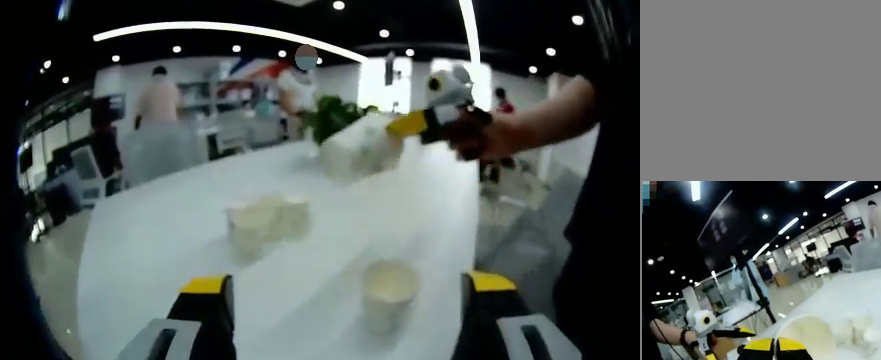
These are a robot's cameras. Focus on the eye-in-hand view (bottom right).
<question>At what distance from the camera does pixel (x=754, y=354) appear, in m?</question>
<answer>About 0.066 m</answer>
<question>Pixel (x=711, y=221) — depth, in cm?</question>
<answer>About 72.0 cm</answer>
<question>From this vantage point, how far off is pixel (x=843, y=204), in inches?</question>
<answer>About 133.7 in</answer>
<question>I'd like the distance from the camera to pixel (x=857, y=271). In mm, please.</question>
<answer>About 810 mm</answer>
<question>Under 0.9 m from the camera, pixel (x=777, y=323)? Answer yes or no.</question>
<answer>Yes</answer>
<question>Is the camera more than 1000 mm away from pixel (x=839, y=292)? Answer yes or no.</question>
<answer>No</answer>
